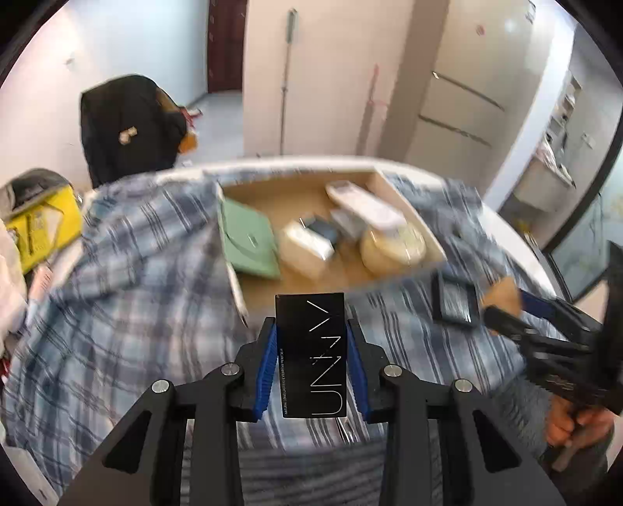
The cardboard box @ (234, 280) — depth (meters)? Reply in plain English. From the viewpoint of this photo, the cardboard box @ (234, 280) is 0.201 m away.
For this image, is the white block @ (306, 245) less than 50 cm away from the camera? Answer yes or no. yes
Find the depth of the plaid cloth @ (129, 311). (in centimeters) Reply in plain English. The plaid cloth @ (129, 311) is at a depth of 20.4 cm.
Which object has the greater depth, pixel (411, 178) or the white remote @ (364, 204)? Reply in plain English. Between pixel (411, 178) and the white remote @ (364, 204), the object deeper in the scene is pixel (411, 178).
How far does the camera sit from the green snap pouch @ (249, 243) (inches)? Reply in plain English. The z-distance from the camera to the green snap pouch @ (249, 243) is 9.5 in.
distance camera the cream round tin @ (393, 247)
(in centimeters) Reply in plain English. Along the camera's viewing axis, the cream round tin @ (393, 247) is 24.1 cm out.
